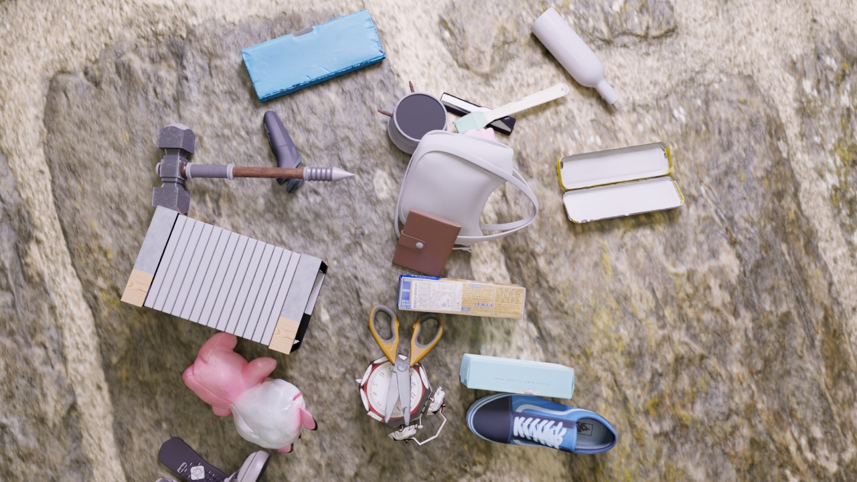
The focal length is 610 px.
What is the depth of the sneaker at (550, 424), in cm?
98.5
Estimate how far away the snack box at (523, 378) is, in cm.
100.2
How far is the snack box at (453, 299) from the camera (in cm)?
101.3
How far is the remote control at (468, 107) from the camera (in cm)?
107.1
